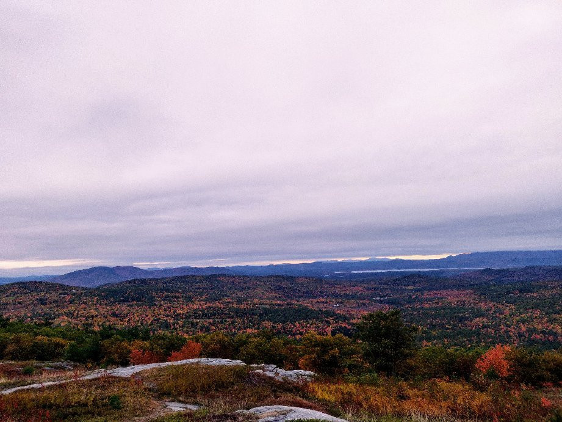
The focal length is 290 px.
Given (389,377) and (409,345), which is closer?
(389,377)

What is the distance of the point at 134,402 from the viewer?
14.4 metres

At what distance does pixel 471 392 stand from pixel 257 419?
16457 mm

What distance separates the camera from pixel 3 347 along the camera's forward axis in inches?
1468

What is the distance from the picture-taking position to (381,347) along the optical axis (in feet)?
116

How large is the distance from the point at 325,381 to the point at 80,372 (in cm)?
2048

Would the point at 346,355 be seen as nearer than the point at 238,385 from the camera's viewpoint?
No

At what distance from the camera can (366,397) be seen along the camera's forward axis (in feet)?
54.7

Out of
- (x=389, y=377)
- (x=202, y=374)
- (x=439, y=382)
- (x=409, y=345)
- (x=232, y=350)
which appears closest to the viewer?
(x=202, y=374)

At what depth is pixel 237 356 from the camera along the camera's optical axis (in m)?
39.6

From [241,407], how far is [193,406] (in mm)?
2915

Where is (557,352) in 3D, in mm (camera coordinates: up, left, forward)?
(-18171, -35634, 36875)

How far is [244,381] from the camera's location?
61.9 feet

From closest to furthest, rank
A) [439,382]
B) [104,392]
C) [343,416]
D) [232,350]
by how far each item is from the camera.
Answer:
1. [343,416]
2. [104,392]
3. [439,382]
4. [232,350]

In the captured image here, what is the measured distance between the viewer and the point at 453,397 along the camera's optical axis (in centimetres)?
1720

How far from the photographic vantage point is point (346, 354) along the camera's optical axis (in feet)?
117

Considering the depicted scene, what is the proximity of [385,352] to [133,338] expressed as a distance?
150 feet

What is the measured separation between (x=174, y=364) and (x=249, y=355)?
1436cm

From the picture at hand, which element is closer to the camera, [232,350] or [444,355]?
[444,355]

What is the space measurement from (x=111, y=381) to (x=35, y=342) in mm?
29302

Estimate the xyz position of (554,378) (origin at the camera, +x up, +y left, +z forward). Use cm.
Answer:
(-1767, -2889, 3023)

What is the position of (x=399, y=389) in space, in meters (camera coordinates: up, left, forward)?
(-12.22, -8.09, 19.55)

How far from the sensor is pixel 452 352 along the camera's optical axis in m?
34.9
